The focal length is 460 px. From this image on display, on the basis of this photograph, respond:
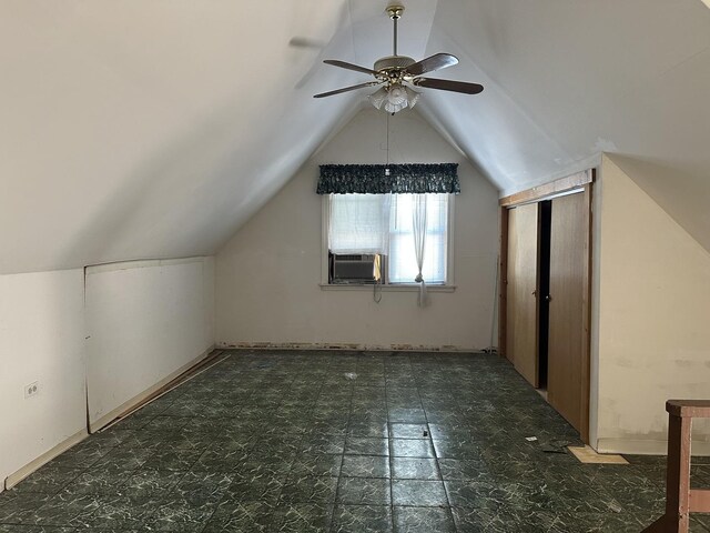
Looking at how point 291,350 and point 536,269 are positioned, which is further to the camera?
point 291,350

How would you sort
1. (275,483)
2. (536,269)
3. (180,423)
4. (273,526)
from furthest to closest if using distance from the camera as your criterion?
(536,269) → (180,423) → (275,483) → (273,526)

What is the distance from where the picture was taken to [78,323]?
3.21 meters

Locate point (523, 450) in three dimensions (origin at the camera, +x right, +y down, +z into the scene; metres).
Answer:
(1.13, 1.24, 3.08)

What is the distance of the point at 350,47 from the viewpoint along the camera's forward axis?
11.8 ft

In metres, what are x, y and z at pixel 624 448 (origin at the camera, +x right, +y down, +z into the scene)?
(1.78, 1.20, 3.01)

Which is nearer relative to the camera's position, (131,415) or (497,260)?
(131,415)

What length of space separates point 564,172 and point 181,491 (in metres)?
3.41

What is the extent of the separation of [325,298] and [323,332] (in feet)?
1.45

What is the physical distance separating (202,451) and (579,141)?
326cm

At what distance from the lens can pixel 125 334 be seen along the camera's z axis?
3.78 metres

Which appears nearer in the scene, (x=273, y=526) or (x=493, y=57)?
(x=273, y=526)

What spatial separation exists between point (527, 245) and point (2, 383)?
4347mm

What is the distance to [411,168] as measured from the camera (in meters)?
5.54

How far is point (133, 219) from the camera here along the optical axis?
322 cm

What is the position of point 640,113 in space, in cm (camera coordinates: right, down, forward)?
(146, -78, 233)

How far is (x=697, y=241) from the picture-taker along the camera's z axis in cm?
291

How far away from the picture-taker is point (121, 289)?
12.3 feet

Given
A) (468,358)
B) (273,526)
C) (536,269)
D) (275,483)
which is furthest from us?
(468,358)

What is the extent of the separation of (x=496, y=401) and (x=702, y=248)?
6.46 ft

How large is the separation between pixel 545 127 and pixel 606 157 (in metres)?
0.53

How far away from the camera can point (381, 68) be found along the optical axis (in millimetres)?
2762

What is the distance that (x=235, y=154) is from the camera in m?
3.62
